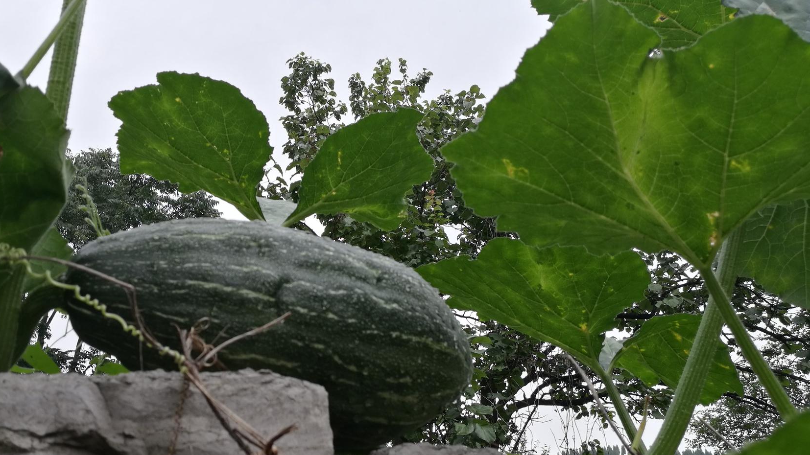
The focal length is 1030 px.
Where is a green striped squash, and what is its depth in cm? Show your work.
Pixel: (268, 282)
Opposite edges: (81, 255), (469, 372)
Size in pixels = √((469 − 81)² + (372 − 255)²) = 405 px
True size ≈ 30.1 cm
Depth = focal length × true size ÷ size in pixels = 1030 × 30.1 ÷ 405 = 76.6 cm
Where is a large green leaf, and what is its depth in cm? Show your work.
Pixel: (545, 289)
Opposite edges: (417, 271), (641, 298)
Size in pixels = √((641 − 417)² + (298 − 271)²) = 226 px
True size ≈ 18.1 cm
Depth = focal length × true size ÷ size in pixels = 1030 × 18.1 ÷ 226 = 82.5 cm
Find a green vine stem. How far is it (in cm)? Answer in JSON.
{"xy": [697, 363], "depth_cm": 79.1}
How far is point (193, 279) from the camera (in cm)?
75.5
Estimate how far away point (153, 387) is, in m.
0.665
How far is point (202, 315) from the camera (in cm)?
74.5
